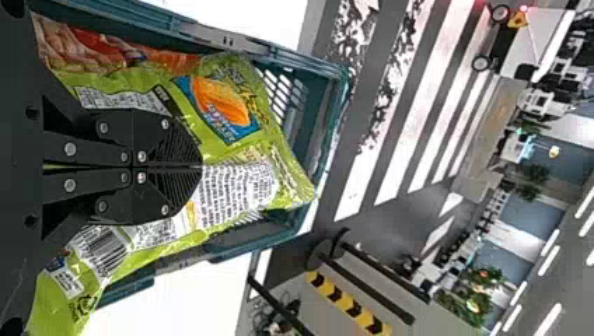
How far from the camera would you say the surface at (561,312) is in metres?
It's about 6.09m away.
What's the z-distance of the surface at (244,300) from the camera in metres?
The surface at (244,300) sits about 2.06m away.
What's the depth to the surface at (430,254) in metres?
I'd estimate 7.50m.
